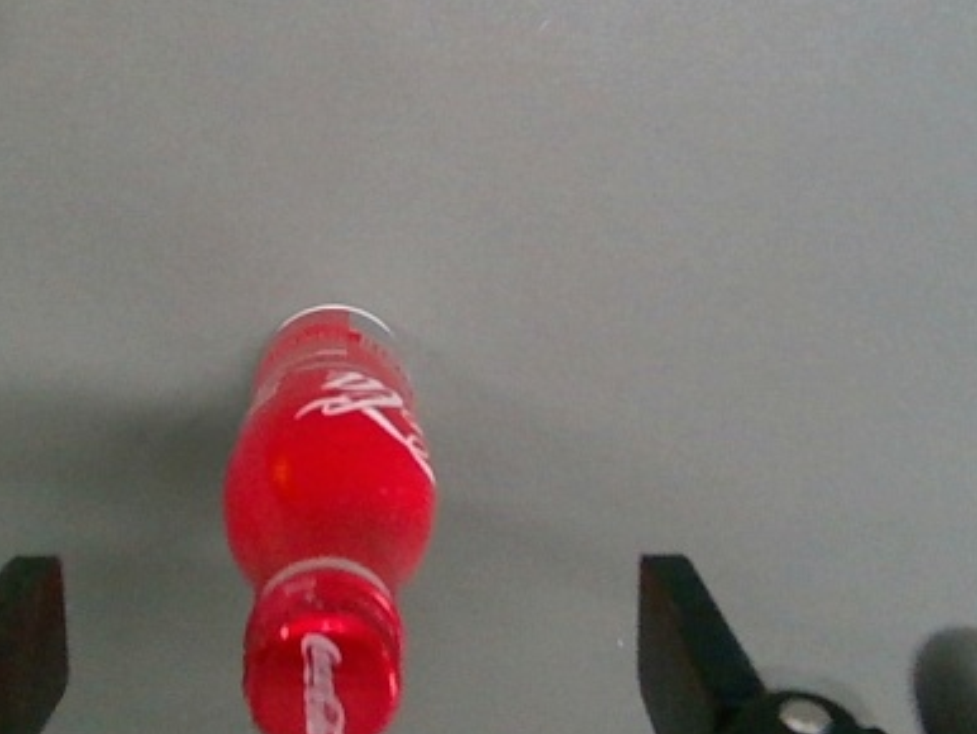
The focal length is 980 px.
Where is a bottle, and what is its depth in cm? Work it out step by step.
Location: (330, 477)
Edge pixels: (229, 531), (429, 531)
Span in pixels = 429 - 229 = 200 px
Physical span ~ 4.4 cm
Distance from the camera = focal length * physical span / span in pixels = 980 * 4.4 / 200 = 21.6 cm
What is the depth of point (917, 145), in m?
0.345
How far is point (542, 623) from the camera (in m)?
0.360
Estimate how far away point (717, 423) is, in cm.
35.4
